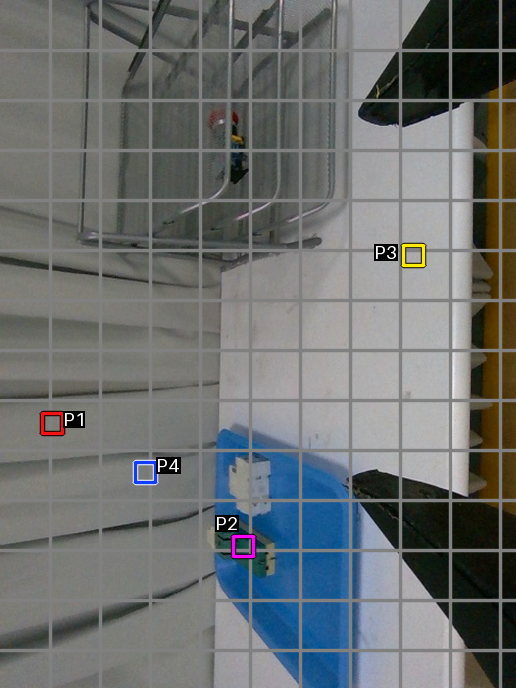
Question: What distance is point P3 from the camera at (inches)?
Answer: 16.1 inches

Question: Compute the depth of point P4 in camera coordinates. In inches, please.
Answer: 26.4 inches

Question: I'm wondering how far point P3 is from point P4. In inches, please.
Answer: 20.0 inches

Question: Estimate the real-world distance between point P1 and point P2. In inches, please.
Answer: 12.7 inches

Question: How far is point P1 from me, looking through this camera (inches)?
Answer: 23.2 inches

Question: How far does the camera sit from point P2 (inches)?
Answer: 24.2 inches

